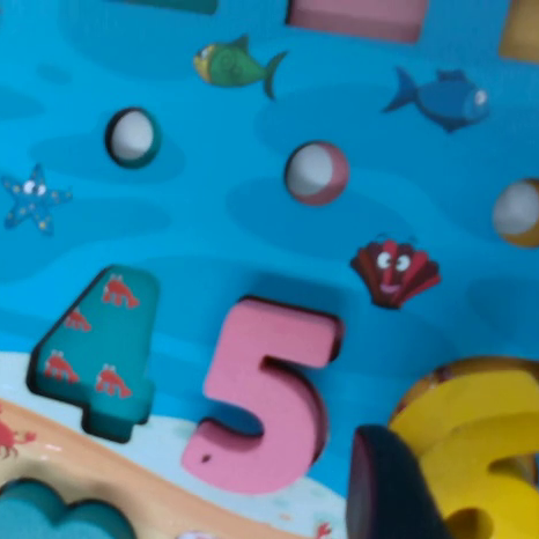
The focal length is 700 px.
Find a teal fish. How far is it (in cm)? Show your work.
Position in the image: (227, 64)
Edges: (200, 51), (275, 73)
Size in pixels = √((275 − 200)² + (73 − 51)²) = 78 px
Actual size ≈ 1.5 cm
Depth = focal length × actual size / size in pixels = 700 × 1.5 / 78 = 13.5 cm
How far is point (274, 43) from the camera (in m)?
0.132
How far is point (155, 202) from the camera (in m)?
0.143
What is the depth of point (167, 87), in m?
0.139
